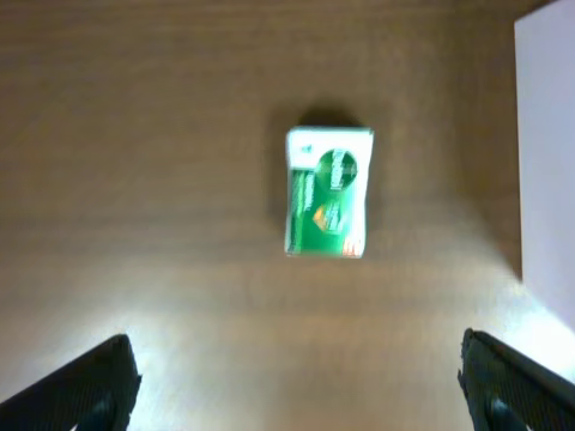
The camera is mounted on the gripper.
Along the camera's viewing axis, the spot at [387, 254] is 30 cm out.
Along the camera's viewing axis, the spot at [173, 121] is 30 cm out.
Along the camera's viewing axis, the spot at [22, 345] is 37 cm out.
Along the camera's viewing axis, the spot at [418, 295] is 30 cm out.
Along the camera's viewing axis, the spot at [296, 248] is 28 cm out.
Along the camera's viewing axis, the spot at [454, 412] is 33 cm out.
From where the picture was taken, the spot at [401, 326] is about 31 cm away.
